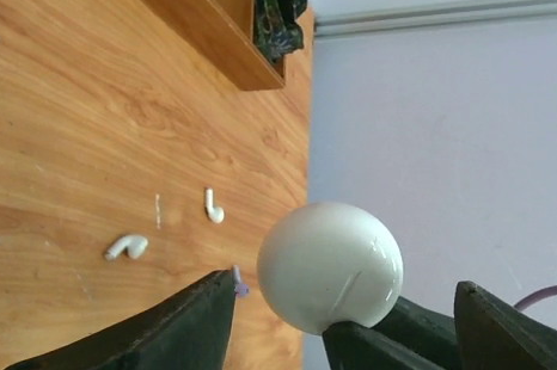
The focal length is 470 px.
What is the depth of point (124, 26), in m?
0.317
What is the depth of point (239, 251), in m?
0.493
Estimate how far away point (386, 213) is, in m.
0.795
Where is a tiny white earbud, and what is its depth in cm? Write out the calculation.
Pixel: (133, 244)
Edges: (108, 247), (147, 245)
Apparent span = √((147 - 108)² + (247 - 245)²) = 39 px
Real span ≈ 2.7 cm
Distance = focal length · real span / apparent span = 470 · 2.7 / 39 = 32.5 cm
